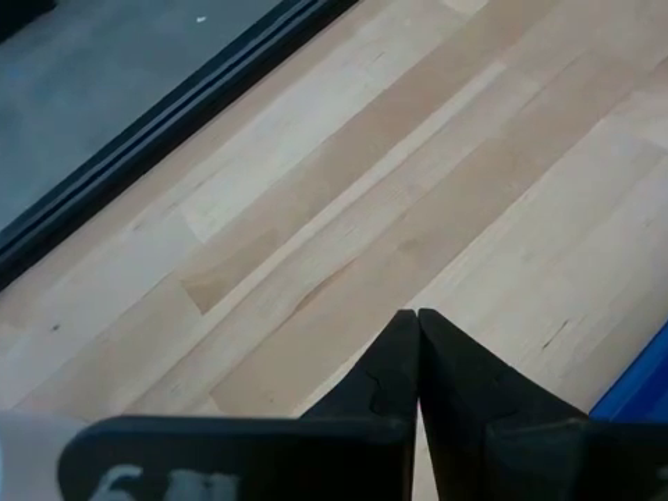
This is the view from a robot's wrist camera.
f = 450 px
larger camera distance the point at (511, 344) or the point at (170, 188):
the point at (170, 188)
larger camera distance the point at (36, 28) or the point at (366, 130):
the point at (36, 28)
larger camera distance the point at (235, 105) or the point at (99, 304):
the point at (235, 105)
